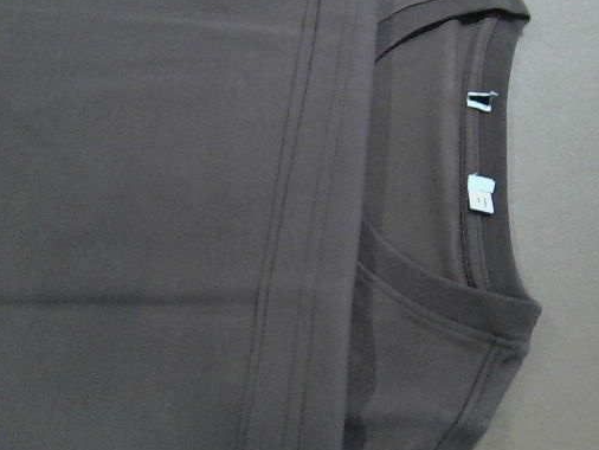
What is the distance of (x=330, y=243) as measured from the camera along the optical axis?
0.248 meters

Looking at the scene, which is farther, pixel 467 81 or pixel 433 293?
pixel 467 81

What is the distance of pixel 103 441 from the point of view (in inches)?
8.49

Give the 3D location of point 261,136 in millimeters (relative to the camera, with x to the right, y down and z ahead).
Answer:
(-19, -44, 271)

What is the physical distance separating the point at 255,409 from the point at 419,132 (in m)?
0.154

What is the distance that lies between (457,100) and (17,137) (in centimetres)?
22.0

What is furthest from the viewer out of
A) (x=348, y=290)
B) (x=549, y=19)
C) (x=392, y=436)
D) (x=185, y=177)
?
(x=549, y=19)

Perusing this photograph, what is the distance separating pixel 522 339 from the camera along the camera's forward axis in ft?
0.760

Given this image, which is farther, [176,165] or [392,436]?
[176,165]

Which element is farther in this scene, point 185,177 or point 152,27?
point 152,27

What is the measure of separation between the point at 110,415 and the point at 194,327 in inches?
1.83

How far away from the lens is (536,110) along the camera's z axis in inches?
11.20

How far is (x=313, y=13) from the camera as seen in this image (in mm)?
303

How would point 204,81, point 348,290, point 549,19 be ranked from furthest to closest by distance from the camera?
point 549,19 → point 204,81 → point 348,290

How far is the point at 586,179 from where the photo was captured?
0.883 ft

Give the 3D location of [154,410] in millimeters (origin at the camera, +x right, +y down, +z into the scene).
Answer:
(-58, 74, 220)

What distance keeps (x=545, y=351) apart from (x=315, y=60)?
18.1 cm

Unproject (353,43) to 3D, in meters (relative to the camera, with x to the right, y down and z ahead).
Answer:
(0.029, -0.098, 0.294)

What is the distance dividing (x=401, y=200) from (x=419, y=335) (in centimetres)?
6.4

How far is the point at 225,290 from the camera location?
0.788 feet

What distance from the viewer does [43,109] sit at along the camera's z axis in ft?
0.899

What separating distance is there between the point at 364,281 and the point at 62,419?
0.443ft

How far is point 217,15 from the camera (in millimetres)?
301
